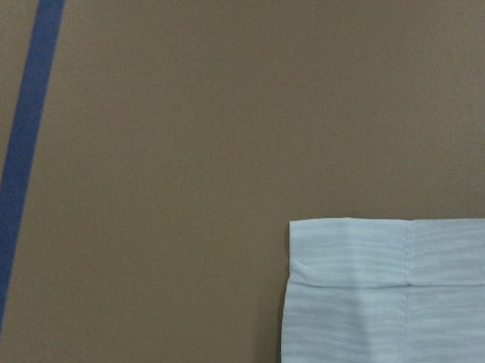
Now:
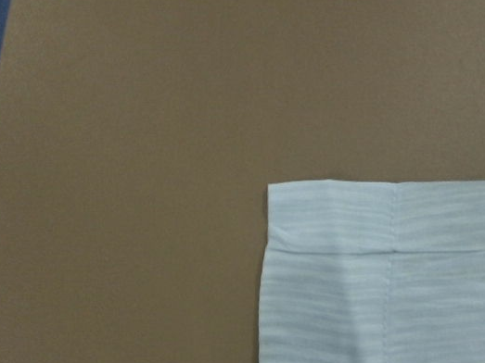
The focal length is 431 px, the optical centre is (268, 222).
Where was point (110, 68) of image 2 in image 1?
[146, 114]
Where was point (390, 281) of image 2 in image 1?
[405, 314]
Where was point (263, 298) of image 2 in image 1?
[286, 329]
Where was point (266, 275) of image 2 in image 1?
[288, 307]
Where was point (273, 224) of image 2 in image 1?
[294, 259]
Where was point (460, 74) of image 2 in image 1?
[469, 118]
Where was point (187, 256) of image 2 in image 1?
[215, 288]
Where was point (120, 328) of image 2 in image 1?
[151, 356]
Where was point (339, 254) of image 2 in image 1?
[357, 287]
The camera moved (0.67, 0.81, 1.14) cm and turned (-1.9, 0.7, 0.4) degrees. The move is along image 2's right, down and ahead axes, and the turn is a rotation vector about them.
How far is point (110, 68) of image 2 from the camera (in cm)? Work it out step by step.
In image 1: (146, 114)
Lens distortion: small
Without the rotation = (146, 114) rotated by (1.9, -0.7, -0.4) degrees = (138, 99)
Parallax in y = 99 - 68 = 31 px
Pixels from centre = 99 - 222 = -123 px
Depth = (focal length * move down - pixels from centre * move ahead) / parallax = (431 * 0.81 - (-123) * 1.14) / 31 = (349.11 - (-140.22)) / 31 = 489.33 / 31 = 15.8 cm
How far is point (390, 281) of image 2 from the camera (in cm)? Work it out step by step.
In image 1: (405, 314)
Lens distortion: small
Without the rotation = (405, 314) rotated by (1.9, -0.7, -0.4) degrees = (399, 298)
Parallax in y = 298 - 281 = 17 px
Pixels from centre = 298 - 222 = 76 px
Depth = (focal length * move down - pixels from centre * move ahead) / parallax = (431 * 0.81 - 76 * 1.14) / 17 = (349.11 - 86.64) / 17 = 262.47 / 17 = 15.4 cm
